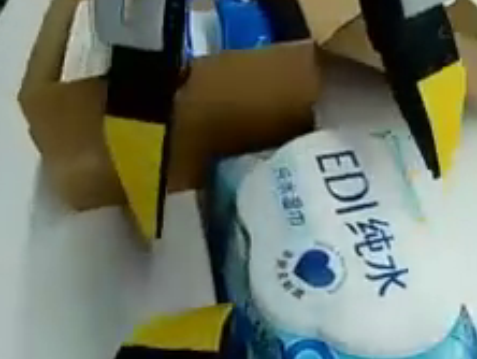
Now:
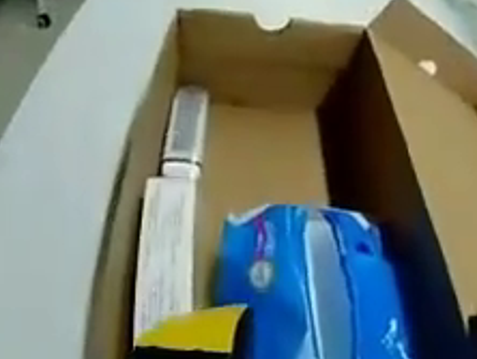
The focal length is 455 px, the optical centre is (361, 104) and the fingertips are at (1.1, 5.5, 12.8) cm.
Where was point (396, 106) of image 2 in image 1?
out of view
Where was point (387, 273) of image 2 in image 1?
[258, 19]
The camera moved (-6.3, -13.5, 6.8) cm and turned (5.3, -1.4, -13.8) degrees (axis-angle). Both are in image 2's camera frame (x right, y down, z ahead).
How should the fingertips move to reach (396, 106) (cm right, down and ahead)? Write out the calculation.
In image 1: out of view, so can't triangulate
Estimated depth ≈ 29.3 cm
Right of the camera = (x - centre x) · depth / focal length = (396 - 361) · 29.3 / 455 = 2.3 cm
Down from the camera = (y - centre y) · depth / focal length = (106 - 104) · 29.3 / 455 = 0.1 cm
Offset = (right, down, depth) - fingertips = (2.3, 0.1, 29.3) - (1.1, 5.5, 12.8) = (1.2, -5.4, 16.5) cm
Between the fingers? no
